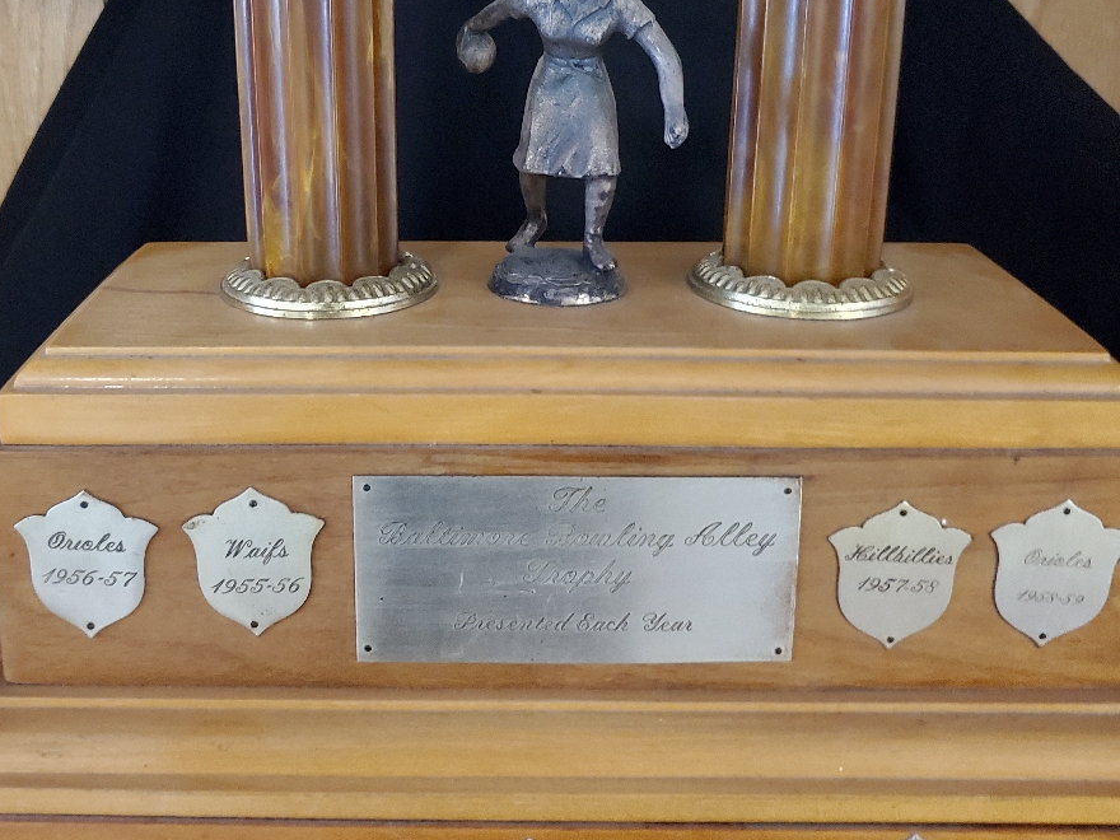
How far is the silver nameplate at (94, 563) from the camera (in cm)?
35.3
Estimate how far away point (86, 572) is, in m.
0.352
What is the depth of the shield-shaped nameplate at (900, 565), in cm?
35.1
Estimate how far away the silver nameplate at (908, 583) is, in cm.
35.1
